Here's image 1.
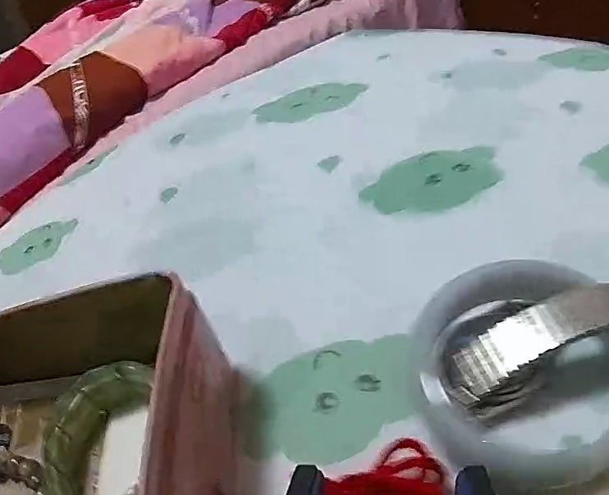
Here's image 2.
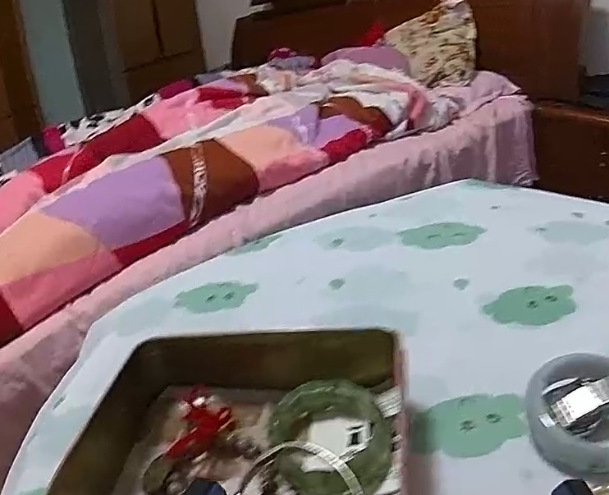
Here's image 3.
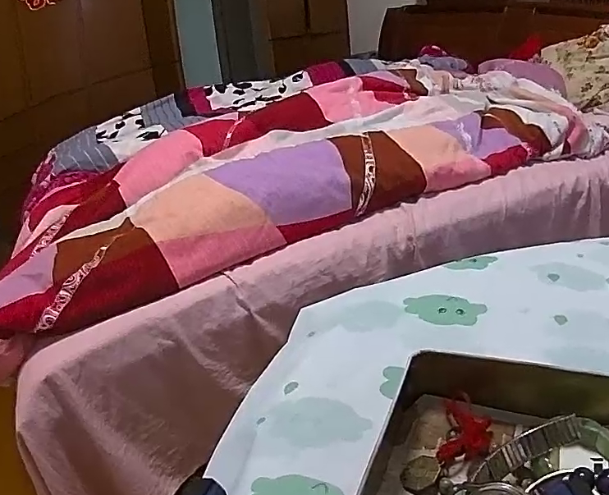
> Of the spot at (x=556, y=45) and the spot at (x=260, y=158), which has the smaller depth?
The spot at (x=260, y=158).
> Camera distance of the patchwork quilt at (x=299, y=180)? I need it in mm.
952 mm.
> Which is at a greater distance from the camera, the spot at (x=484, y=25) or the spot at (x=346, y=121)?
The spot at (x=484, y=25).
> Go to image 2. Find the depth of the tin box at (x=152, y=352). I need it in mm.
279 mm.
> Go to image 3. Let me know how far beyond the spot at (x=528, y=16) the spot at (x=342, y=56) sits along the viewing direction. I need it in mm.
1664 mm.
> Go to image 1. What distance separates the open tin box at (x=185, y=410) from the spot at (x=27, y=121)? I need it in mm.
832 mm.
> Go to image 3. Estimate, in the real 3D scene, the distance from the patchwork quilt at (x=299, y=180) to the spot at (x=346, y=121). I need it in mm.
359 mm.
